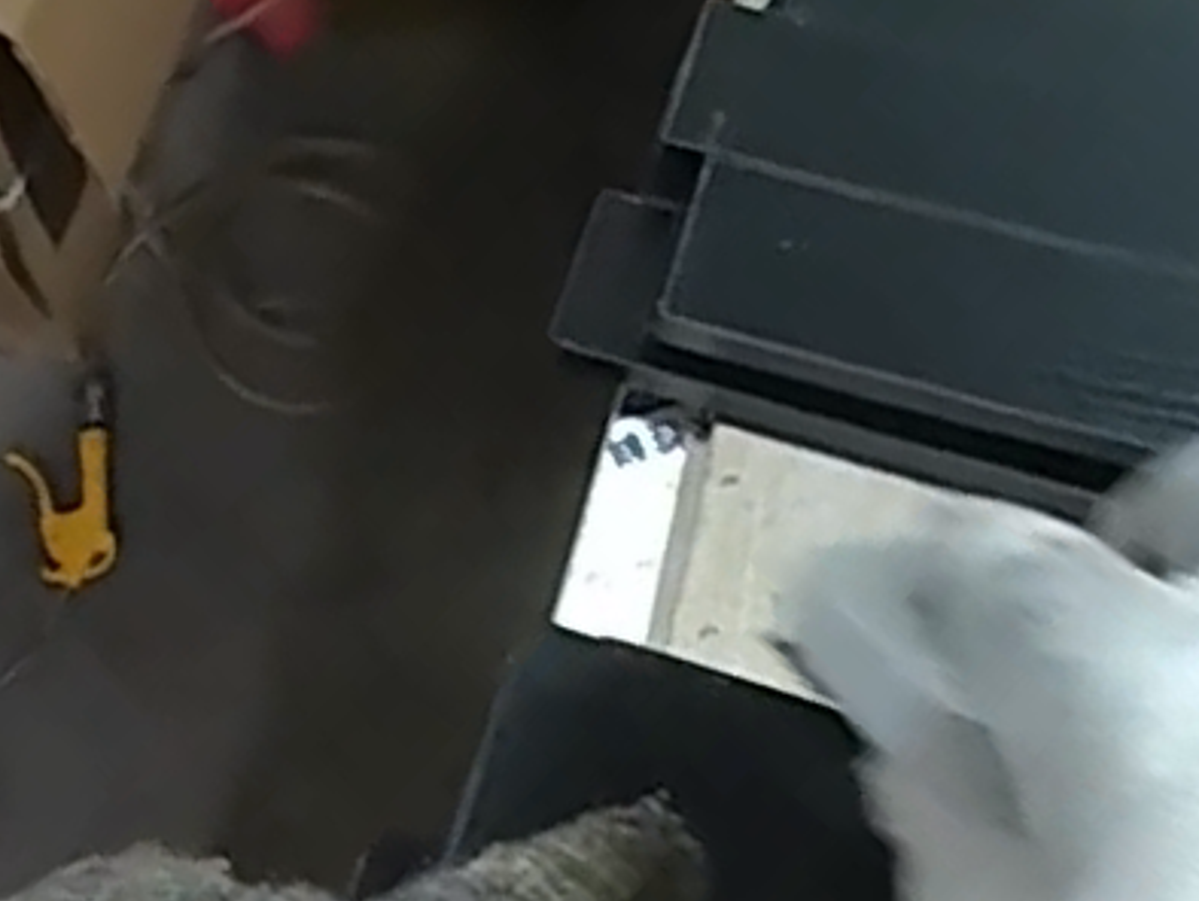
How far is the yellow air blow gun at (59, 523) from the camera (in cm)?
148.1
